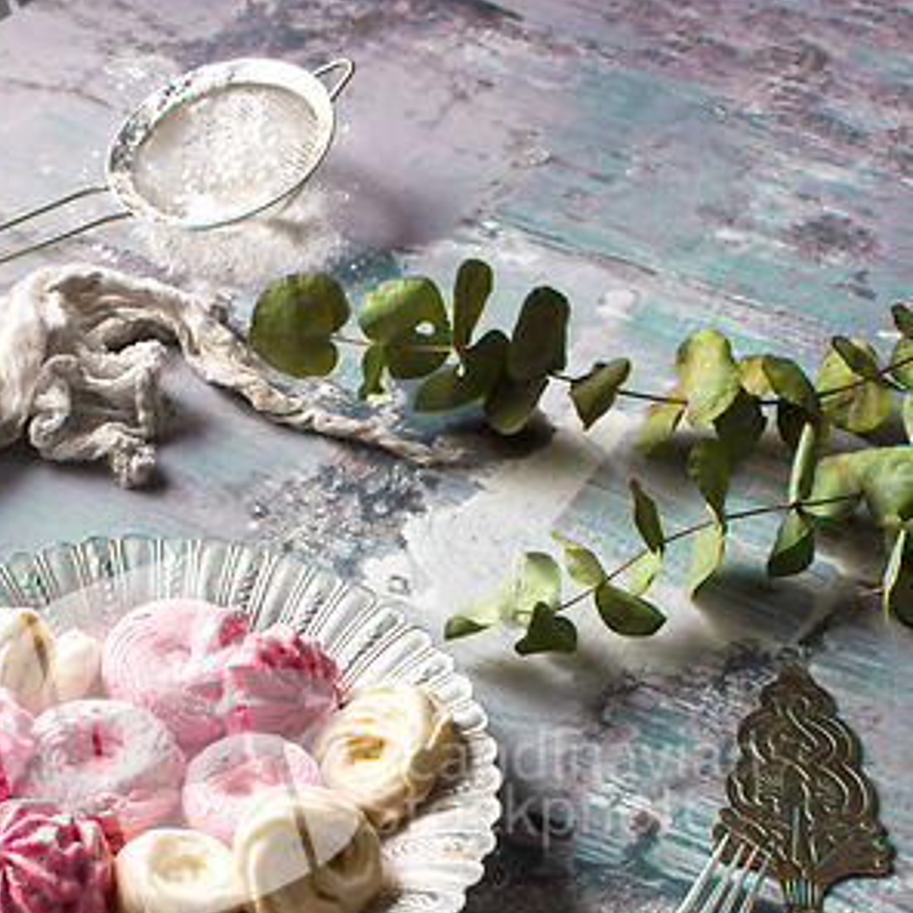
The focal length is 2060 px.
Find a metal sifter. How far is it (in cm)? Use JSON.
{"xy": [189, 158], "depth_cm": 84.2}
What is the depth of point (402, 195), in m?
0.853
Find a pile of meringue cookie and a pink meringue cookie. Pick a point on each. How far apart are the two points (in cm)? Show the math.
Pile of meringue cookie: at (168, 784), depth ≈ 59.4 cm
Pink meringue cookie: at (106, 766), depth ≈ 59.2 cm
Offset in the image plane ≈ 1.8 cm
Depth offset = 59.4 − 59.2 = 0.2 cm
Total distance = √(offset in the image plane² + depth offset²) = √(1.8² + 0.2²) = 1.8 cm
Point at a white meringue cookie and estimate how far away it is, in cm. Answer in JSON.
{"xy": [171, 905], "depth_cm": 55.8}
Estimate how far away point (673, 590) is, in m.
0.705
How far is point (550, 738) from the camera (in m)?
0.662
